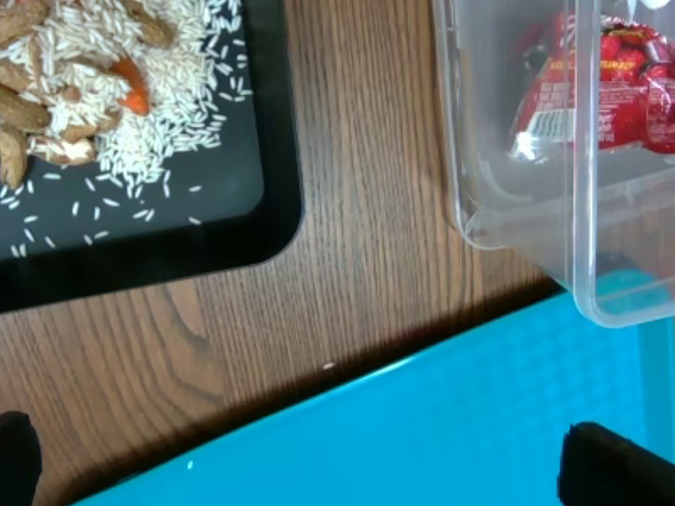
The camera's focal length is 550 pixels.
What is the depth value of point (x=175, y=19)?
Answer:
0.222 m.
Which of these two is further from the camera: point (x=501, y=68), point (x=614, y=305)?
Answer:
Point (x=501, y=68).
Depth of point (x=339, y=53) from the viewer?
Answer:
0.258 m.
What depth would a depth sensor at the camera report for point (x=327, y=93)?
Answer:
0.263 m.
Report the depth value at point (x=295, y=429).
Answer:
0.319 m.
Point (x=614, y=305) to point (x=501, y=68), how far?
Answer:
0.127 m.
